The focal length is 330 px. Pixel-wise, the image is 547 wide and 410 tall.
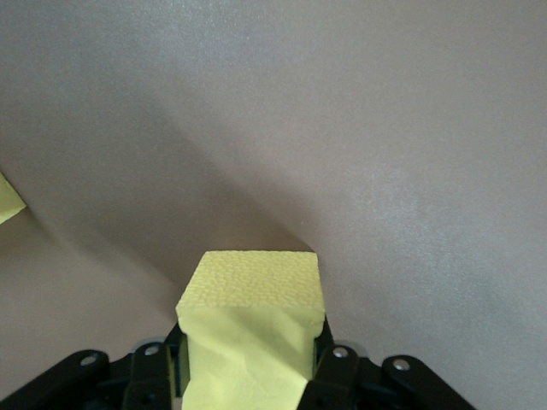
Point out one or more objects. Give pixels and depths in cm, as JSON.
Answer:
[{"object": "yellow block", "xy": [253, 321], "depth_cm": 12.3}]

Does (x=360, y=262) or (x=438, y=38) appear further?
(x=360, y=262)

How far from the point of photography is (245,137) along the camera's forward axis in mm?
166

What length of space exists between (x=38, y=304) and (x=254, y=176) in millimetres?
150

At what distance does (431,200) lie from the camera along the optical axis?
0.557 ft

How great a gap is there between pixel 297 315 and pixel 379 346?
0.312ft

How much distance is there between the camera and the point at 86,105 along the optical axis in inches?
6.51

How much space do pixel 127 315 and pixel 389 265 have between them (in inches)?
6.01

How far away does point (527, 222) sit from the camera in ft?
0.559

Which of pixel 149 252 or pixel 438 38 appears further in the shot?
pixel 149 252

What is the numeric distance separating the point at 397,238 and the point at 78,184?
6.79 inches

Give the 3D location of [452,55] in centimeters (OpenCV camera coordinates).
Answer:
(8.2, -7.1, 15.3)

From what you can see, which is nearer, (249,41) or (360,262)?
(249,41)

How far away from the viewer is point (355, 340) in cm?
19.1

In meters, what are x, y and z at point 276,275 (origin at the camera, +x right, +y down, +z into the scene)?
(0.000, 0.030, 0.147)

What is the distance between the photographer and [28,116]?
168 millimetres

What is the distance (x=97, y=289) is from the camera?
19.0cm

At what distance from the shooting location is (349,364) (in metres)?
0.109
